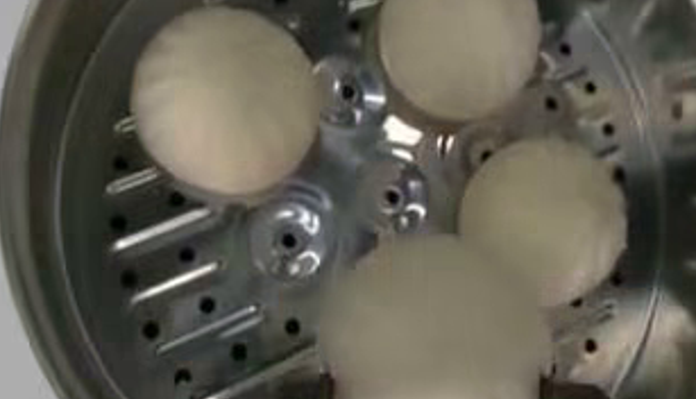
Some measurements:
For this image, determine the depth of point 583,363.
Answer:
33.9 cm.
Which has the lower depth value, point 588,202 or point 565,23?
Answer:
Point 588,202.
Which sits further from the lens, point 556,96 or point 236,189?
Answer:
Point 556,96.
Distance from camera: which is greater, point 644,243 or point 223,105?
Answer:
Point 644,243.
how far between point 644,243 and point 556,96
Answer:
8.4 cm.
